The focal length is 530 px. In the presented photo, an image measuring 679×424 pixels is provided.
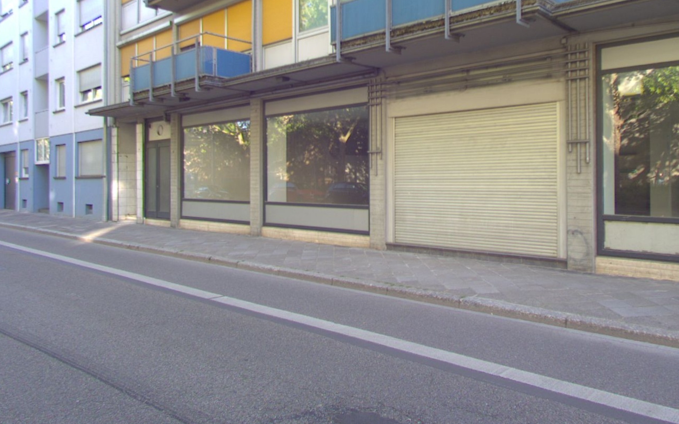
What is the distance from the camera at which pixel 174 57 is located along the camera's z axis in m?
15.9

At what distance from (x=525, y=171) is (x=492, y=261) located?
1.60m

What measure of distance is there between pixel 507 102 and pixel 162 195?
11740 mm

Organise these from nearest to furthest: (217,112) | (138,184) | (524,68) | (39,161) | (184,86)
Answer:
(524,68), (184,86), (217,112), (138,184), (39,161)

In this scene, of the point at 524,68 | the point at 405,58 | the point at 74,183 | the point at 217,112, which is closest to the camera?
the point at 524,68

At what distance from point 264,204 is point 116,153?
8282 millimetres

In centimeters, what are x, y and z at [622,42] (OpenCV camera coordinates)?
(409, -237, 726)

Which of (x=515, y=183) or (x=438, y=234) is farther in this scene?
(x=438, y=234)

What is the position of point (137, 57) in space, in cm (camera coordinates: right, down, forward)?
(-679, -508, 1763)

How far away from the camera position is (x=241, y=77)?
471 inches

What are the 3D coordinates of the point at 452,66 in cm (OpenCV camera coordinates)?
(205, -256, 923)

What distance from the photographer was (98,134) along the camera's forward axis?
1978 centimetres

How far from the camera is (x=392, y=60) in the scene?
957 cm

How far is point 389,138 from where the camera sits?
10.3 m

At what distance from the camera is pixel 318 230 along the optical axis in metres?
11.9

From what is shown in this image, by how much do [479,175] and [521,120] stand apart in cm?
118

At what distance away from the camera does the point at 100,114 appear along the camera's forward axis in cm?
1737

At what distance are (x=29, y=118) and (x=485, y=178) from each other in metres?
23.9

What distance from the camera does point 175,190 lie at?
16.0 metres

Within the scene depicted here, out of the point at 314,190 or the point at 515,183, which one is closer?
the point at 515,183

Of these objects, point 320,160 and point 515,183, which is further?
point 320,160

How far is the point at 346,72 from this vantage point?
423 inches

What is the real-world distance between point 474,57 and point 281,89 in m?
5.02
